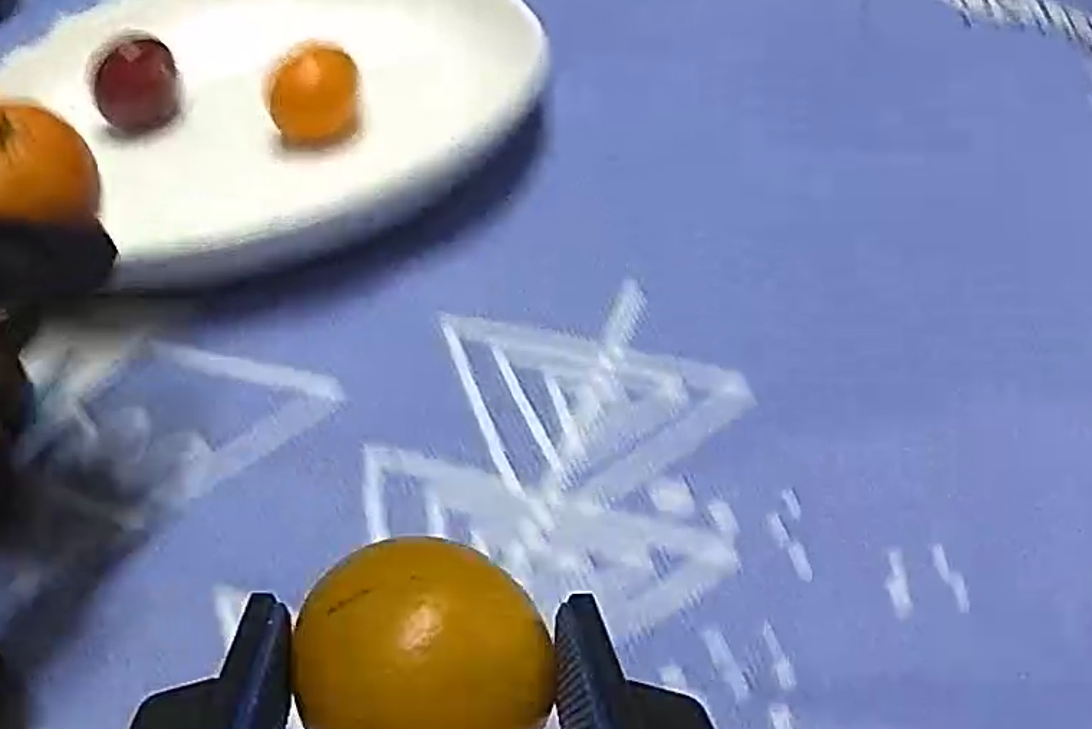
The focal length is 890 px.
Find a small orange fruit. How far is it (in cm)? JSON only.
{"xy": [313, 92], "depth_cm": 31.0}
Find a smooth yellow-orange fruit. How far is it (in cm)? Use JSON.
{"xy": [424, 665], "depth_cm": 10.3}
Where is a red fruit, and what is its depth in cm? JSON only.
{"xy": [137, 82], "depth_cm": 33.2}
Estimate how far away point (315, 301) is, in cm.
26.8
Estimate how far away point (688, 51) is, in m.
0.366
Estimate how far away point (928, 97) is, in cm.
31.5
